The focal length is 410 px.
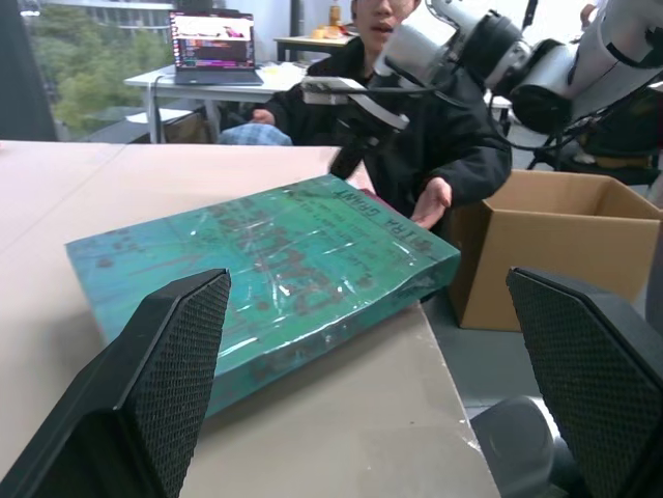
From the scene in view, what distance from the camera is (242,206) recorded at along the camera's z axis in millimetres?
352

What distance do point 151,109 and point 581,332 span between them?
1545mm

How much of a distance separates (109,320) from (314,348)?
0.376 ft

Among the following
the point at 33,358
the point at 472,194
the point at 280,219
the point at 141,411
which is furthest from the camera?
the point at 472,194

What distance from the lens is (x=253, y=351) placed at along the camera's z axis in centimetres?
21.4

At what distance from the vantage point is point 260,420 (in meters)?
0.23

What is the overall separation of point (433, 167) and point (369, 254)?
0.66m

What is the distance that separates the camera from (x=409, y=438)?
0.23m

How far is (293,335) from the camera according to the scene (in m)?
0.23

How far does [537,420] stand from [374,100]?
32.1cm

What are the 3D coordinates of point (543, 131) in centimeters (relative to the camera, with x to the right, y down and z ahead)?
(20.0, -11.3, 38.2)

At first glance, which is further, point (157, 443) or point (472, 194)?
point (472, 194)

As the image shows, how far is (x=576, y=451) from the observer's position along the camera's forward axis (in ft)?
0.25

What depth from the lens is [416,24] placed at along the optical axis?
35.6 cm

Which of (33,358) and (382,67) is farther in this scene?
(382,67)

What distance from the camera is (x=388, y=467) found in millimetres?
211

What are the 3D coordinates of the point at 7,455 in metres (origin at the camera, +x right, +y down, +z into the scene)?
(-0.166, 0.105, 0.206)
